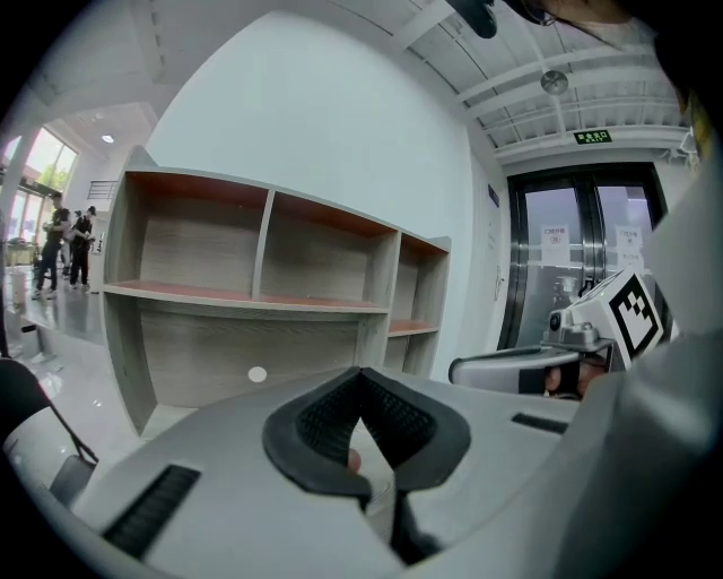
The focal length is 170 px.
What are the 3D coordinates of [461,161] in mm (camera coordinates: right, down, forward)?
(628, -777, 819)

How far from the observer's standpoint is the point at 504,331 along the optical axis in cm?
152.7

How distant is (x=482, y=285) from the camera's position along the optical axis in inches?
45.07

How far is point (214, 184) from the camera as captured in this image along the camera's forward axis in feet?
0.75

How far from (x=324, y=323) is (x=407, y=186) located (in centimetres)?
59.0

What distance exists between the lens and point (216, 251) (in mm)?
323

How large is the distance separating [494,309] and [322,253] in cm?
171.5

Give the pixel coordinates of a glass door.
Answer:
(575, 265)

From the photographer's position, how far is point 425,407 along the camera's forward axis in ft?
0.18

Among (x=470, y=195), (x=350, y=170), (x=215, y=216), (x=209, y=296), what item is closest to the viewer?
(x=209, y=296)

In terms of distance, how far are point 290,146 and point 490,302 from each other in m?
1.74

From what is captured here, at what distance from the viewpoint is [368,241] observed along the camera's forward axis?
53.0 centimetres

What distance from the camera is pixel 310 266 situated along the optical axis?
446 millimetres

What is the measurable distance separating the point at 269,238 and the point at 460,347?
4.021 feet

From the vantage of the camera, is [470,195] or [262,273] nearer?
[262,273]

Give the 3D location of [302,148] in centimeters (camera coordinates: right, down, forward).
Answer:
(-16.0, -38.6, 38.6)

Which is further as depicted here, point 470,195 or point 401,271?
point 470,195

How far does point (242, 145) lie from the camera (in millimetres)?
306
